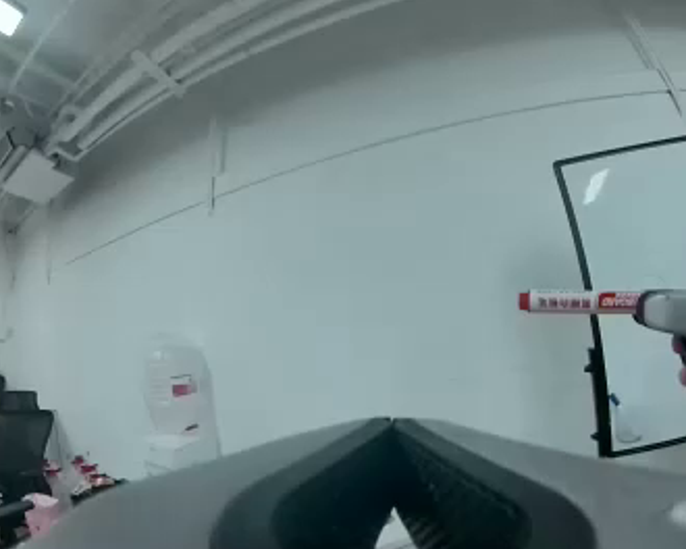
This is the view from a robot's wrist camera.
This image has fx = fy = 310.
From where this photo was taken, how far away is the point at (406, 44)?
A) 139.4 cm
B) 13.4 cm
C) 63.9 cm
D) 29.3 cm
A) 139.4 cm
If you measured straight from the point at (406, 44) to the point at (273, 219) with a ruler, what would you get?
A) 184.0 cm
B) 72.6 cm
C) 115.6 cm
C) 115.6 cm
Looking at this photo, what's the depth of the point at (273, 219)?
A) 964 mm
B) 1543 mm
B) 1543 mm
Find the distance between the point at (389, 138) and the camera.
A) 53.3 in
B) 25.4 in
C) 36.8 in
A) 53.3 in
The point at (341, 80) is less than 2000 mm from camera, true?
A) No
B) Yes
B) Yes
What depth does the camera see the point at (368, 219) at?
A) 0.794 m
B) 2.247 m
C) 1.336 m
C) 1.336 m
